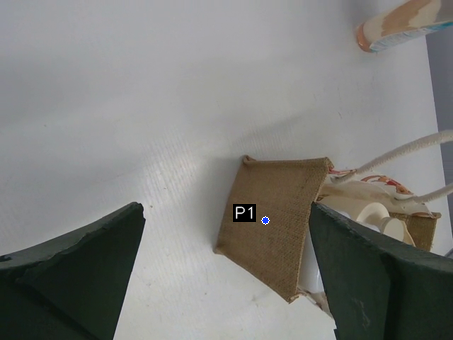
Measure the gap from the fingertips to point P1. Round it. The distance separating point P1 from the fingertips is 16 cm.
